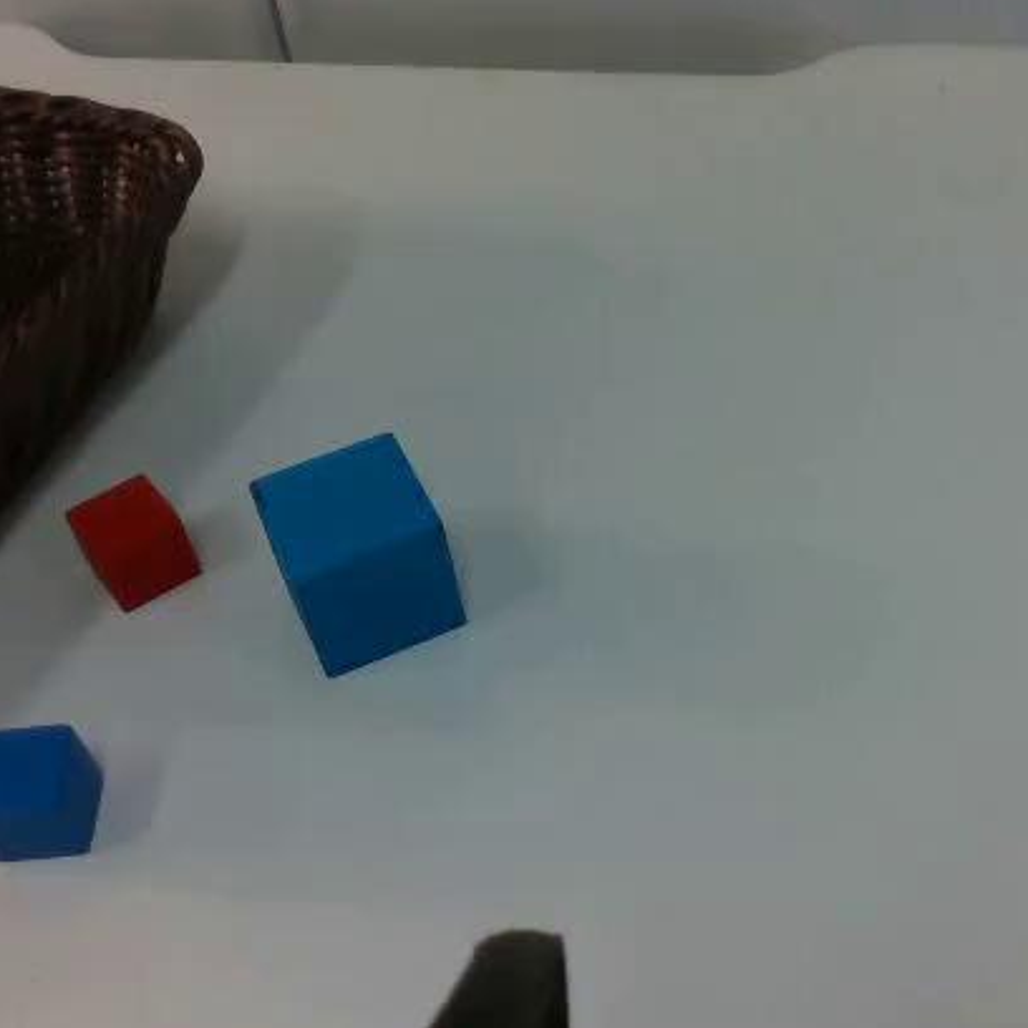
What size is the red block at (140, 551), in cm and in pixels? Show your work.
True size ≈ 3.9 cm
Opposite edges: (107, 489), (163, 594)
Size in the image = sqrt((163 - 107)^2 + (594 - 489)^2) = 119 px
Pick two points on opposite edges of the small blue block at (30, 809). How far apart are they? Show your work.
True size ≈ 3.9 cm
Opposite edges: (23, 728), (35, 858)
Size in the image = sqrt((35 - 23)^2 + (858 - 728)^2) = 131 px
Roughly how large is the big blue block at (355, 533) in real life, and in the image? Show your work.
True size ≈ 6.6 cm
Opposite edges: (325, 455), (400, 648)
Size in the image = sqrt((400 - 325)^2 + (648 - 455)^2) = 207 px
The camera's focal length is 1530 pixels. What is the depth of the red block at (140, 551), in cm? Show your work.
Depth = focal length * true size / size in the image = 1530 * 3.9 / 119 = 50.1 cm
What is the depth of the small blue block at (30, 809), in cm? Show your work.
Depth = focal length * true size / size in the image = 1530 * 3.9 / 131 = 45.5 cm
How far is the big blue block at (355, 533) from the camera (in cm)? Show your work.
Depth = focal length * true size / size in the image = 1530 * 6.6 / 207 = 48.8 cm
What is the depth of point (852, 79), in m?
0.708
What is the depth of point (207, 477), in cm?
56.1
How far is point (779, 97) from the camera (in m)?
0.702
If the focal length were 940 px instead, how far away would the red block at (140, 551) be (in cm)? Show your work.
Depth = focal length * true size / size in the image = 940 * 3.9 / 119 = 30.8 cm
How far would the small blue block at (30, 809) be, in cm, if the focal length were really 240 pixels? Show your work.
Depth = focal length * true size / size in the image = 240 * 3.9 / 131 = 7.1 cm
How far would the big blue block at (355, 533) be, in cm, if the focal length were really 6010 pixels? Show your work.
Depth = focal length * true size / size in the image = 6010 * 6.6 / 207 = 191.6 cm
